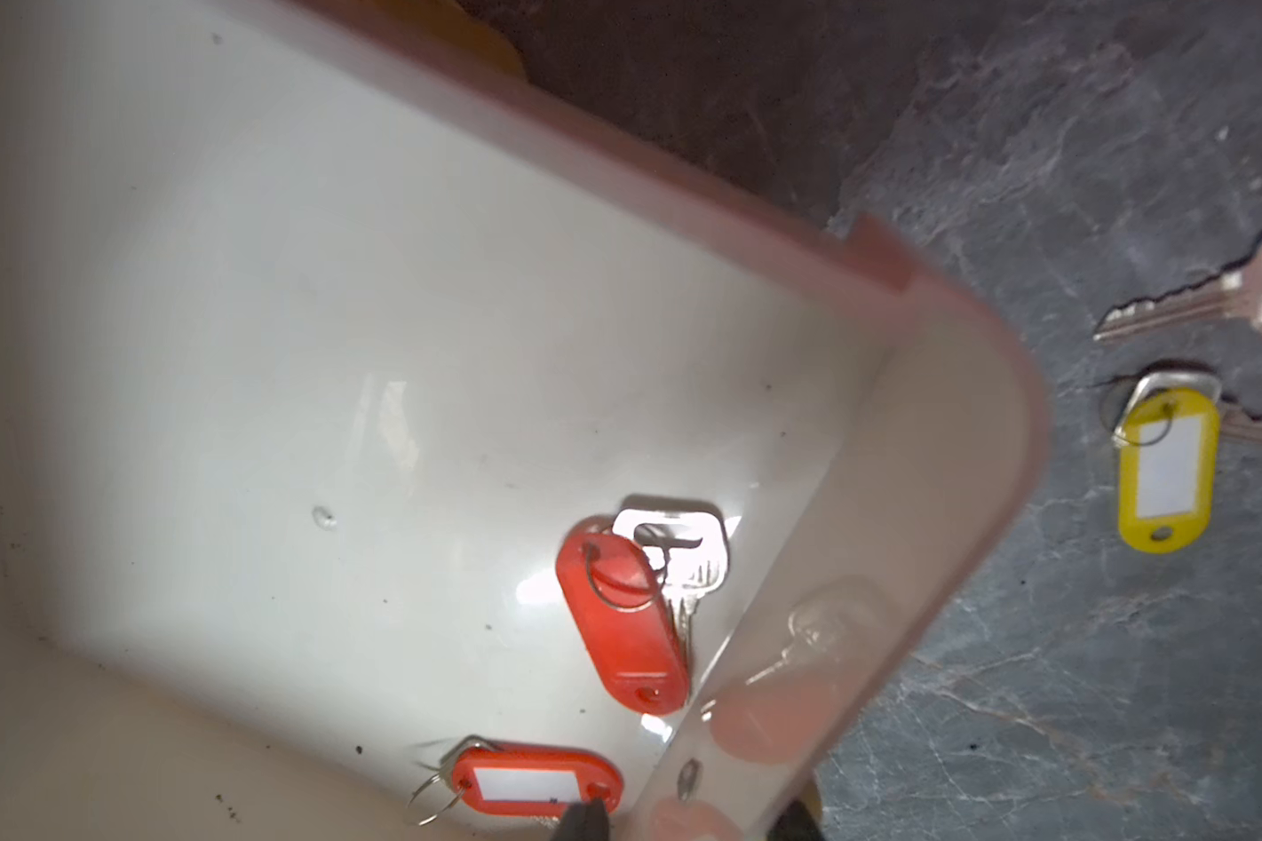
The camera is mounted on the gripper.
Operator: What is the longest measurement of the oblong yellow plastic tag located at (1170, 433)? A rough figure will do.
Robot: 2 inches.
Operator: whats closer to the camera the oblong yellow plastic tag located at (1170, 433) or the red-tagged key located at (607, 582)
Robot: The red-tagged key.
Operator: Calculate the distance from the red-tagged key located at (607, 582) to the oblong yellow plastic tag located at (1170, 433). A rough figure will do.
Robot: 6 inches.
